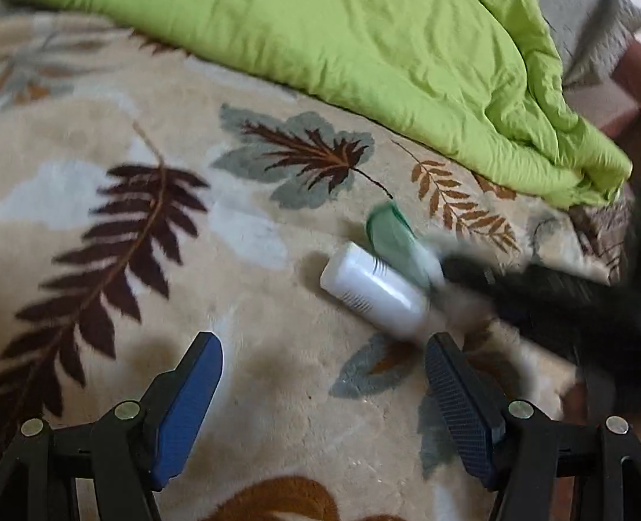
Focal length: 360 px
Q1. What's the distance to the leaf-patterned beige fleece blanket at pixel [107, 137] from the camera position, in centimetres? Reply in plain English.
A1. Roughly 16.9 cm from the viewpoint.

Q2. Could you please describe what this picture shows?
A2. A gripper with dark jaws is over a beige leaf-patterned blanket, with a small white bottle and a blurry green-and-white object lying near another dark, blurred item, and a bright green quilted cover behind them.

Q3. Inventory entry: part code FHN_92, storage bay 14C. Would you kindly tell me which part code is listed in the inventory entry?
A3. FHN_92

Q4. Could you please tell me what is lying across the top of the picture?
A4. A quilted blanket or cover

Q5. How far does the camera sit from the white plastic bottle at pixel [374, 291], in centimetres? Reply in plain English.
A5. 18.8 cm, roughly.

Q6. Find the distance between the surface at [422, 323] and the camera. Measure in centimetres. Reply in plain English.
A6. It's roughly 20.5 cm from the lens.

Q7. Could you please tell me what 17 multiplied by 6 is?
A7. 102

